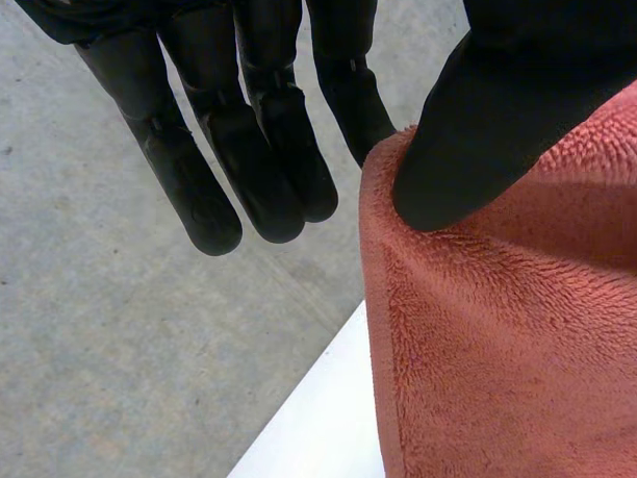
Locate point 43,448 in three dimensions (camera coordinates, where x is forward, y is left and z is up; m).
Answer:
(0.477, 0.323, -0.245)

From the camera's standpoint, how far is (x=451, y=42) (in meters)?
0.83

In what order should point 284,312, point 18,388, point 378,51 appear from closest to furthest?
1. point 18,388
2. point 284,312
3. point 378,51

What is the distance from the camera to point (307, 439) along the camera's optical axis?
1.556ft

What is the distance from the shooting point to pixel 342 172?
691mm

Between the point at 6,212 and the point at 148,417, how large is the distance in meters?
0.30

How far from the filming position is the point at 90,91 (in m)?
0.54

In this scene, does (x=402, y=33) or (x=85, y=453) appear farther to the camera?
(x=402, y=33)

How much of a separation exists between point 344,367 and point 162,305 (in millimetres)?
256

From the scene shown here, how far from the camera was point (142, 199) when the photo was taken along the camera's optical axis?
55.5 cm

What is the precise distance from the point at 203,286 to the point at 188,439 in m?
0.20

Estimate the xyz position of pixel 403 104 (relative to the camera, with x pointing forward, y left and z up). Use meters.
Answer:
(0.763, -0.159, 0.251)

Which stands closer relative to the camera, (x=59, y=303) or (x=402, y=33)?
(x=59, y=303)

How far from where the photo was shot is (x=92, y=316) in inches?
20.23

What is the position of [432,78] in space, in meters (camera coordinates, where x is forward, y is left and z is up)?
(0.801, -0.224, 0.316)

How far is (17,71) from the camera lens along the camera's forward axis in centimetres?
51.2

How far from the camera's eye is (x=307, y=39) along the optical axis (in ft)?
2.27

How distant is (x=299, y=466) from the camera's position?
447mm

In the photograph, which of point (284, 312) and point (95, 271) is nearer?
point (95, 271)

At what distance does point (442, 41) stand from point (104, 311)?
2.571 feet

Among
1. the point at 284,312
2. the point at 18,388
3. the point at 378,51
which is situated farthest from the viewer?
the point at 378,51

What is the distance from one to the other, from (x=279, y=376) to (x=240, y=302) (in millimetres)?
124

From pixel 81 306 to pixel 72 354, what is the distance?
5.9 cm
